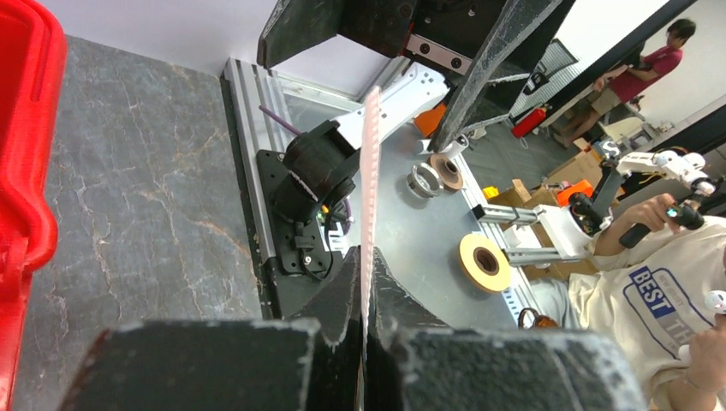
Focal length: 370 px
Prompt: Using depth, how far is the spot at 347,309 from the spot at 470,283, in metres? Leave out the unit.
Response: 0.633

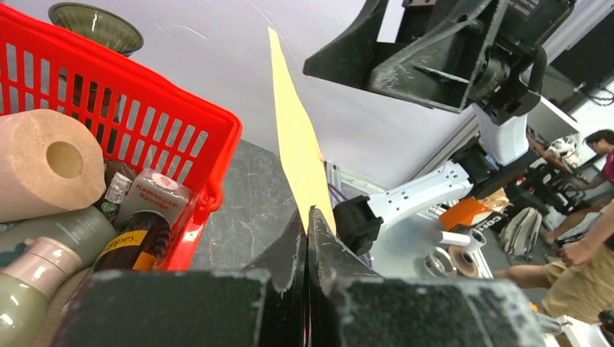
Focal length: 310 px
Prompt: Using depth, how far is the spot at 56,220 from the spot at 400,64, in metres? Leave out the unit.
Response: 0.403

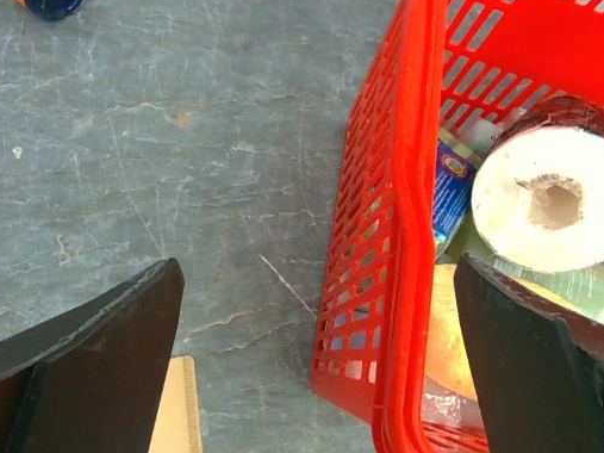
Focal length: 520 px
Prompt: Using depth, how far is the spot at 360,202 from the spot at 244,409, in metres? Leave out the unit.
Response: 0.180

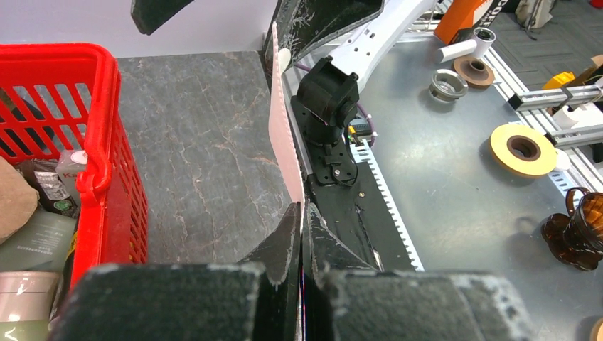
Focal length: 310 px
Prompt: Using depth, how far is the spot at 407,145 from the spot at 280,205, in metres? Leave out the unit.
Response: 0.269

